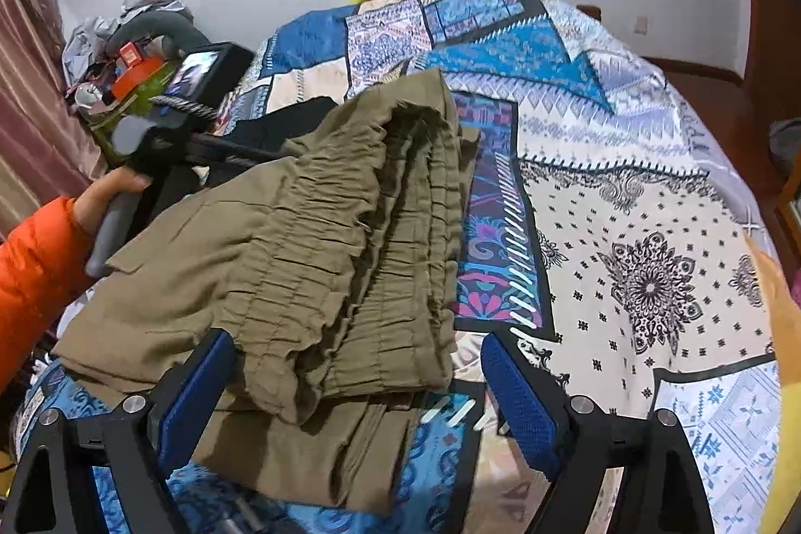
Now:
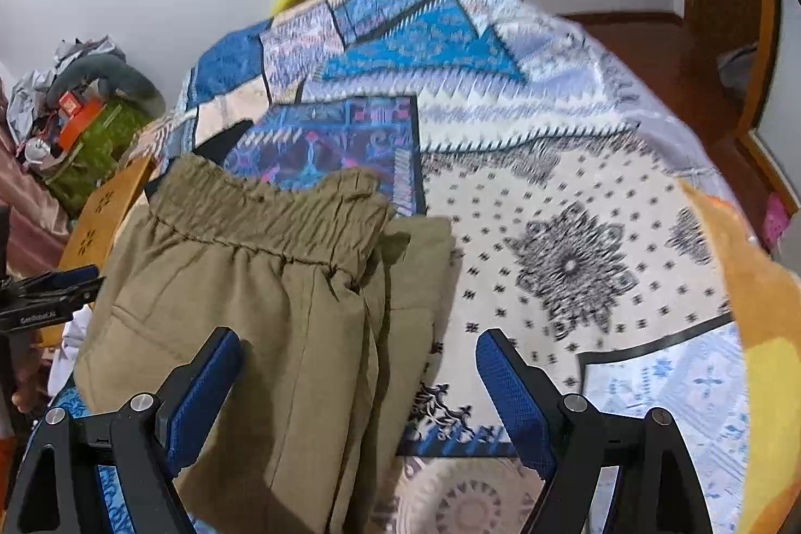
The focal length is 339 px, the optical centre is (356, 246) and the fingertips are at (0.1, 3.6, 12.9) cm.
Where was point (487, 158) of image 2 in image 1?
[578, 177]
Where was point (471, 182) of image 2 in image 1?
[565, 196]
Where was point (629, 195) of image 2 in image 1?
[701, 234]
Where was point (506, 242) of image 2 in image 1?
[599, 256]
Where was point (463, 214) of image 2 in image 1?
[563, 222]
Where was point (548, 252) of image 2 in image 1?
[630, 273]
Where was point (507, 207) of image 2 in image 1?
[597, 225]
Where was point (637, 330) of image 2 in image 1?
[699, 357]
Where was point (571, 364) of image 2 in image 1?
[649, 377]
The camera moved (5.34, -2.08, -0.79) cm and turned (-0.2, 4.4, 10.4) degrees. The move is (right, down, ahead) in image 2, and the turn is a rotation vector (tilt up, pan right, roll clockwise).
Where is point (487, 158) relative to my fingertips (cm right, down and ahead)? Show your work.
Same point in image 1: (578, 177)
Lens distortion: too large to triangulate
Depth by eye ≈ 29.2 cm
Right of the camera ≈ 12.2 cm
Down from the camera ≈ -8.2 cm
Offset = (right, down, depth) - fingertips = (12.2, -8.2, 29.2) - (0.1, 3.6, 12.9) = (12.1, -11.8, 16.3) cm
Between the fingers? no
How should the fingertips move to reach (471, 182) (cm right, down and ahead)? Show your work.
Same point in image 1: (565, 196)
Lens distortion: too large to triangulate
Depth by eye ≈ 27.1 cm
Right of the camera ≈ 9.7 cm
Down from the camera ≈ -5.4 cm
Offset = (right, down, depth) - fingertips = (9.7, -5.4, 27.1) - (0.1, 3.6, 12.9) = (9.6, -9.0, 14.2) cm
Between the fingers? no
